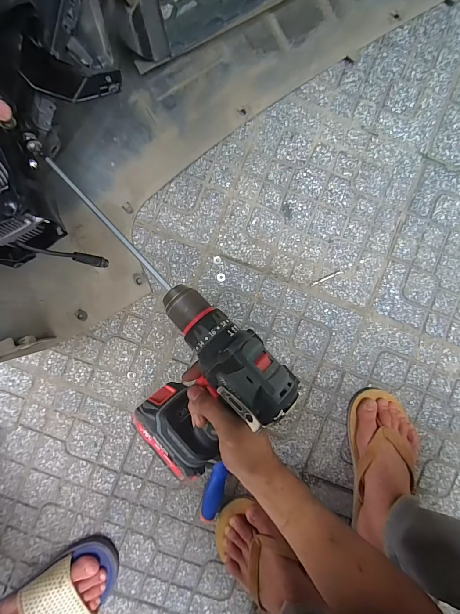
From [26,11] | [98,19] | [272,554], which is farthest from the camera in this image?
[272,554]

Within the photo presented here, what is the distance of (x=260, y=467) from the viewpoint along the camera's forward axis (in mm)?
313

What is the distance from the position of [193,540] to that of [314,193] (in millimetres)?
639

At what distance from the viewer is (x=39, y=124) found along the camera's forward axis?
0.374 meters

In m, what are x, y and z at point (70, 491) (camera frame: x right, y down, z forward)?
(-0.272, 0.314, 0.521)

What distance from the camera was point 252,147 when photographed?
53.5 centimetres

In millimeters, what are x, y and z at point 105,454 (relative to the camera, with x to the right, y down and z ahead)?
(-213, 253, 522)

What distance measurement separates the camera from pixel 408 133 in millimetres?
542

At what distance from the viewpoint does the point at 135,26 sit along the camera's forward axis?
0.414m

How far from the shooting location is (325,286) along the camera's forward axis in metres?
0.539

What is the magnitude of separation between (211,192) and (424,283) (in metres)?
0.409

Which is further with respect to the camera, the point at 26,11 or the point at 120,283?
the point at 120,283

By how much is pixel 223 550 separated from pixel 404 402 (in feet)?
1.313

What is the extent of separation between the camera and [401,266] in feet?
1.780

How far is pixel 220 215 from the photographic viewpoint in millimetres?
534

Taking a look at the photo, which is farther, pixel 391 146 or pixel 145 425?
pixel 391 146

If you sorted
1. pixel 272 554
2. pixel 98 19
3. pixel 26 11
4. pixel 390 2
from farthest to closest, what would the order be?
pixel 390 2 → pixel 272 554 → pixel 98 19 → pixel 26 11

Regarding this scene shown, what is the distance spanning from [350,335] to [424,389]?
0.162 m

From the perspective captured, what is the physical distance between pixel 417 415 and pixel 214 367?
0.453m

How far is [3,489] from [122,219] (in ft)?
1.635

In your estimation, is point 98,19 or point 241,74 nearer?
point 98,19

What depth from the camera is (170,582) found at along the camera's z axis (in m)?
0.522

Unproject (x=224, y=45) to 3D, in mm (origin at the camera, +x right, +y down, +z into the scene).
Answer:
(-9, -447, 522)
